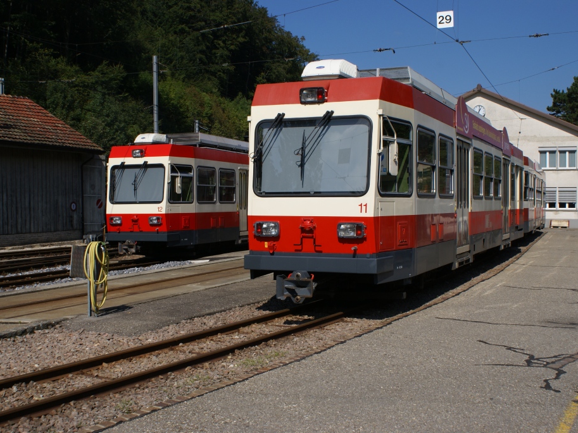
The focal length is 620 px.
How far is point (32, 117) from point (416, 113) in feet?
63.6

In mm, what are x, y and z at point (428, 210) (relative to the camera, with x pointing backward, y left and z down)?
(-9592, -2163, -98)

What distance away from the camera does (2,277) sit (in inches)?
550

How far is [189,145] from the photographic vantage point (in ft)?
55.4

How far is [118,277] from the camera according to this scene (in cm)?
1399

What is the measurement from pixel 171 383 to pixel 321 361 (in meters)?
1.56

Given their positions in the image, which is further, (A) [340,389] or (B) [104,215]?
(B) [104,215]

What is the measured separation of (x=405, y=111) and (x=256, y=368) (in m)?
4.27

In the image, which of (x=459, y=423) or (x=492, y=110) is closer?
(x=459, y=423)

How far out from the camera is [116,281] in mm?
13294

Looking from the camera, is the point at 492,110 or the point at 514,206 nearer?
the point at 514,206

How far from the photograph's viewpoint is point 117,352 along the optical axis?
6749 millimetres

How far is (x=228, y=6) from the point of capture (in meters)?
59.3

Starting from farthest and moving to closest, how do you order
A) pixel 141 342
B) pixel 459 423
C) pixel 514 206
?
pixel 514 206
pixel 141 342
pixel 459 423

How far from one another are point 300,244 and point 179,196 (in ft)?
28.6

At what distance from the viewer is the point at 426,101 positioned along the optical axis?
9.46m

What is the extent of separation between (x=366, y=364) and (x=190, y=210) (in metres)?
11.3

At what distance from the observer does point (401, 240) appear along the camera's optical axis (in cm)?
867

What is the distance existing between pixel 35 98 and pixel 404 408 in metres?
32.6

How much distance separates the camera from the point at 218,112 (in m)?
50.3

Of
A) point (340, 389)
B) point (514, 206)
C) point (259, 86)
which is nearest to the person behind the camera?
point (340, 389)

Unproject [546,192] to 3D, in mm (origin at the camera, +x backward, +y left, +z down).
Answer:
(-47335, -19695, -1839)

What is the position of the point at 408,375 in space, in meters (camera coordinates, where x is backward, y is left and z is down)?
(-5.96, -1.14, 1.53)
